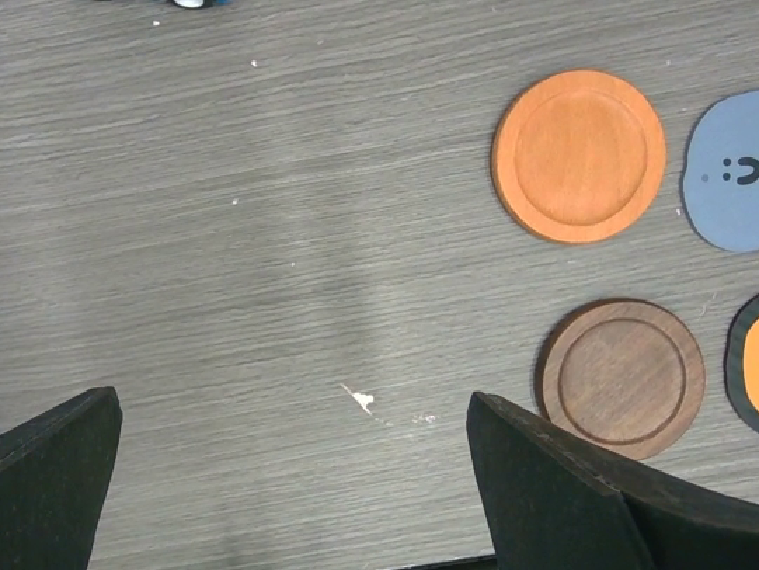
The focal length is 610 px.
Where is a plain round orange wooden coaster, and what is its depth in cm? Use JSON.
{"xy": [581, 139], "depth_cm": 31.5}
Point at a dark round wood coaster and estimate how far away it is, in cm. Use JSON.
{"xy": [623, 361], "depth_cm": 32.4}
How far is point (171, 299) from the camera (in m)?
0.330
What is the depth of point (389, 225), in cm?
32.5
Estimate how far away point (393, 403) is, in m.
0.333
